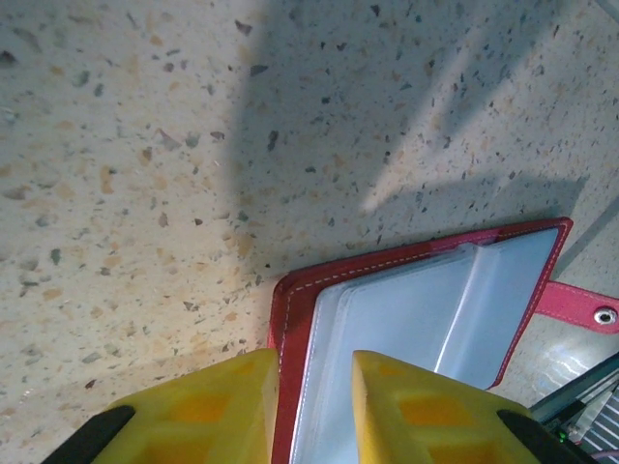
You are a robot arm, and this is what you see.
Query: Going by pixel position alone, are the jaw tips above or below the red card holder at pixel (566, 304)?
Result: Below.
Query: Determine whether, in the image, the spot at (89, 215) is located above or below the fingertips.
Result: Above.
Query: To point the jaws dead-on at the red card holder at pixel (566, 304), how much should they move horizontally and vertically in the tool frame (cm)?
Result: right by 13.7, down by 5.5
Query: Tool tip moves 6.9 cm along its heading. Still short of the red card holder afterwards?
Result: Yep.
